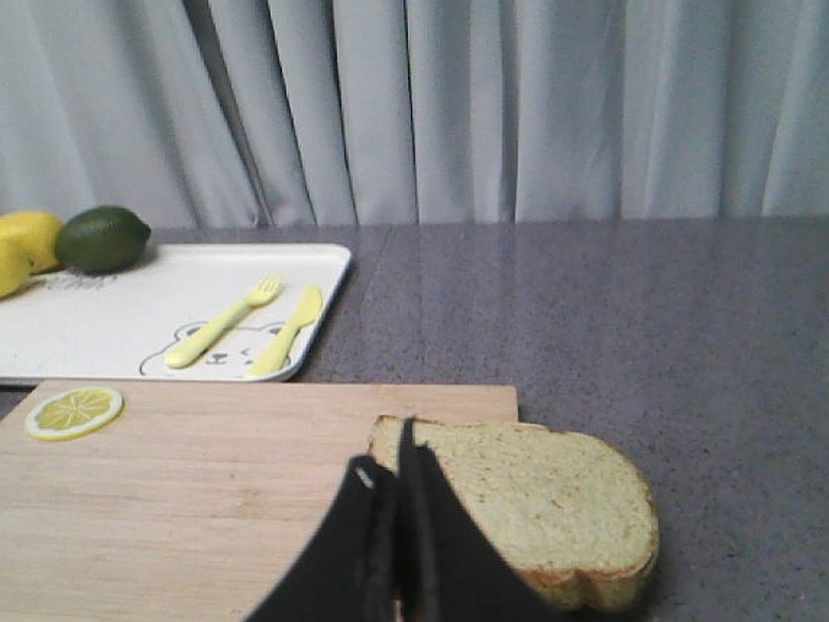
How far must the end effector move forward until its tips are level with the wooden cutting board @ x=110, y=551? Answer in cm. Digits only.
18.9
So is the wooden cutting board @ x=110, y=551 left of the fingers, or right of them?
left
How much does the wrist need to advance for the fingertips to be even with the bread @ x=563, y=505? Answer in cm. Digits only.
18.5
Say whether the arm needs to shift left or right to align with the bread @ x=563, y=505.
right
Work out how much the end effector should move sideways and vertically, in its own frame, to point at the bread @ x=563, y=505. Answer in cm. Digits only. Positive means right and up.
[8.1, -13.2]
